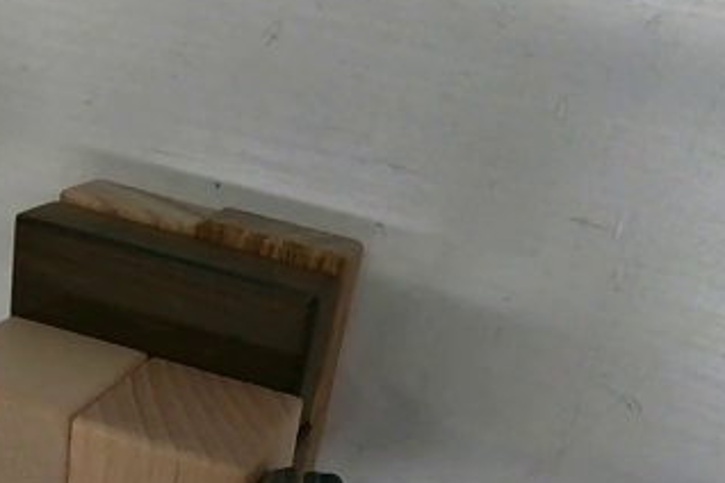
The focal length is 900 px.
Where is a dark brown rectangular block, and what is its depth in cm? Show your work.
Pixel: (201, 304)
Opposite edges: (153, 357), (186, 238)
Apparent size = √((186 − 153)² + (357 − 238)²) = 123 px
Physical size ≈ 2.2 cm
Distance = focal length × physical size ÷ apparent size = 900 × 2.2 ÷ 123 = 16.1 cm
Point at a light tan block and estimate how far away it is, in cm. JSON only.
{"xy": [1, 399], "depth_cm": 14.2}
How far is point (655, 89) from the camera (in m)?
0.152
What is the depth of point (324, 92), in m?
0.168
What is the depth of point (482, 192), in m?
0.167
